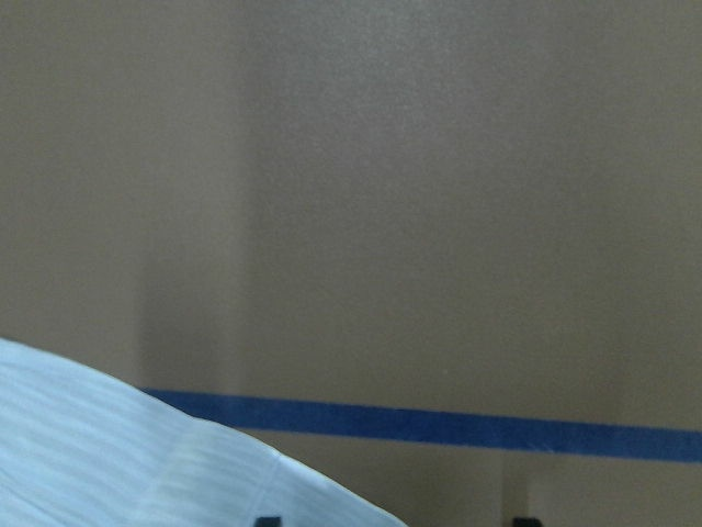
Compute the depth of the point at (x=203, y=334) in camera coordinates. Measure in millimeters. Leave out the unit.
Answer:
154
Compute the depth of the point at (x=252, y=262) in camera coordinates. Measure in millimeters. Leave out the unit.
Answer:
153
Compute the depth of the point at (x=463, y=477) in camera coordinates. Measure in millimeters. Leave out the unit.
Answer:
154
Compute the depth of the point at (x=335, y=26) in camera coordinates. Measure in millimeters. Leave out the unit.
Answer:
153
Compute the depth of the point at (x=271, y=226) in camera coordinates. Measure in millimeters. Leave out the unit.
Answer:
153
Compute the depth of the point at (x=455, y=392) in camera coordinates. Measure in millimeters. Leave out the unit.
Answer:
153
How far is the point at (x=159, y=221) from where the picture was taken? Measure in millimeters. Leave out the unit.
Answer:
153
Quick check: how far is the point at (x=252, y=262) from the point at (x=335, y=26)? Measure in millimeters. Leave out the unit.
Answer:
75
